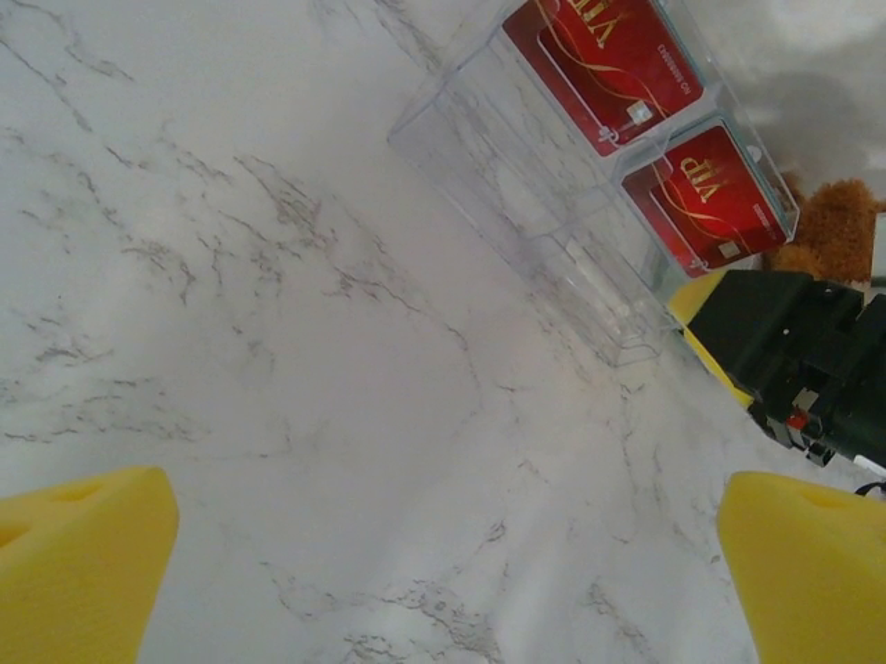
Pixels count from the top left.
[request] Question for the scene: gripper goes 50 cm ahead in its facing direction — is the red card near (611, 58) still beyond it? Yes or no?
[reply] no
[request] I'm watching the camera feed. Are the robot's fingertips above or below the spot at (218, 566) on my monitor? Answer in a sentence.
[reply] The robot's fingertips appear above the spot at (218, 566) in the image.
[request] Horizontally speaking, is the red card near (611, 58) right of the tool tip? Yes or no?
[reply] yes
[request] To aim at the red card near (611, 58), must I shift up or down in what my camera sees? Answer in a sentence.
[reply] Move up in the image.
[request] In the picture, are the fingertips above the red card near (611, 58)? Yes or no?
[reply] No.
